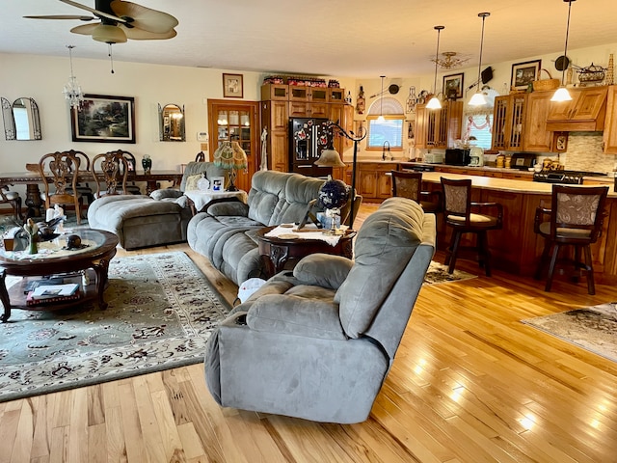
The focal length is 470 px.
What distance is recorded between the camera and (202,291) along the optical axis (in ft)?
13.1

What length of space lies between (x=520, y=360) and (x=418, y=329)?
680mm

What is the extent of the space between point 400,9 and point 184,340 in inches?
144

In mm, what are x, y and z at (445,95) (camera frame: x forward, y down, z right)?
(8914, -2567, 2604)

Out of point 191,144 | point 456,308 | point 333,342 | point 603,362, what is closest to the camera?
point 333,342

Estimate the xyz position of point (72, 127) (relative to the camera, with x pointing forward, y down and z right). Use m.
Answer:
(7.83, -1.73, -3.92)

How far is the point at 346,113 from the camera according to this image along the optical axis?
977 cm

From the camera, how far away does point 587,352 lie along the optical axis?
2.96m

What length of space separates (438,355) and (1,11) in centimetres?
526

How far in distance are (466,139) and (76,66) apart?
686cm

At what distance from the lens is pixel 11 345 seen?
2.95 metres

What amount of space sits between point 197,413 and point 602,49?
705 cm

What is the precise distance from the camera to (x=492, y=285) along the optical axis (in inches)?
171

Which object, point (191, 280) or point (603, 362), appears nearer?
point (603, 362)

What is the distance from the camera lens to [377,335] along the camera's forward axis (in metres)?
2.04

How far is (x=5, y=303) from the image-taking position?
10.7ft

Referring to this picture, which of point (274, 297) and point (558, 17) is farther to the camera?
point (558, 17)

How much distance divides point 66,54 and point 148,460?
7327mm

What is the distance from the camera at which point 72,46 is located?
6.70 metres

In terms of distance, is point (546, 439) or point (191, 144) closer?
point (546, 439)

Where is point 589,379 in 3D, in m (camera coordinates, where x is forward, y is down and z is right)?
(2.62, 0.83, 1.57)

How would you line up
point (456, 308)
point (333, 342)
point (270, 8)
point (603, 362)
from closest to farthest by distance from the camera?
point (333, 342) < point (603, 362) < point (456, 308) < point (270, 8)

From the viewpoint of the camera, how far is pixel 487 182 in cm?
504
